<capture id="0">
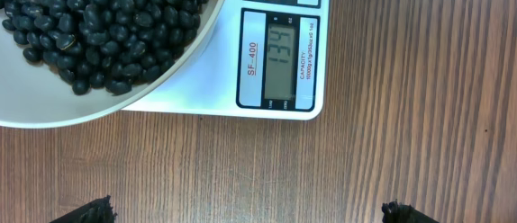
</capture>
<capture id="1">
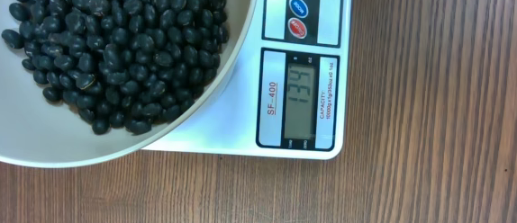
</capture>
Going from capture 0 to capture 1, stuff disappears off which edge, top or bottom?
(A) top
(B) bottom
(B)

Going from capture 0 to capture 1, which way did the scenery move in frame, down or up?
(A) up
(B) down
(B)

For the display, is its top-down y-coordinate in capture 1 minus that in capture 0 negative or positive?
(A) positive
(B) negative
(A)

